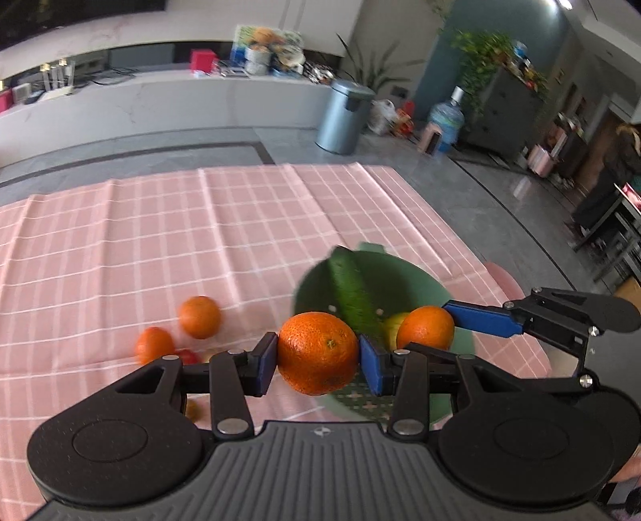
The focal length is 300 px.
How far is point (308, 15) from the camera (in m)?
1.329
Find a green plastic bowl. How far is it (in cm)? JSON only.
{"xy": [397, 284], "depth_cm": 34.7}
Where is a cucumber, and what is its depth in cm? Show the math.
Location: (357, 310)
Endpoints: (337, 305), (368, 293)
Apparent size = √((368 − 337)² + (305 − 293)²) = 33 px
Physical size ≈ 3.2 cm
Distance = focal length × physical size / apparent size = 300 × 3.2 / 33 = 29.1 cm
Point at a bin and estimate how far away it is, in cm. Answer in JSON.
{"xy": [350, 100], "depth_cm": 135.5}
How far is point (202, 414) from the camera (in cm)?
23.5
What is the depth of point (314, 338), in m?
0.134
